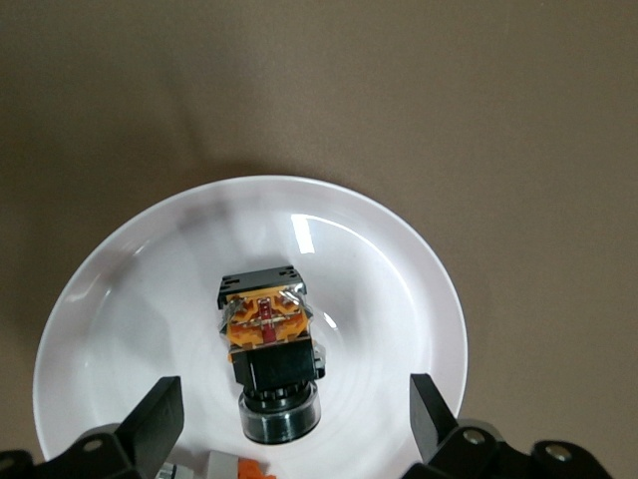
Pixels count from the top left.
Question: Distance from camera to the surface at (201, 195): does it exceed 4 in? Answer yes or no.
Answer: Yes

Question: Between the switch at (267, 339) and the plate at (399, 279), what's closest to the camera?
Answer: The switch

Question: Looking at this photo, what's the depth of the surface at (526, 59), in inches?
Answer: Approx. 7.2 in

Question: Find the real distance, not the image one, between the switch at (267, 339) and the plate at (399, 279). Answer in inches.
Answer: Approx. 2.7 in

Question: Distance of the surface at (526, 59) relative to the surface at (196, 138), in inches?
Answer: Approx. 6.3 in

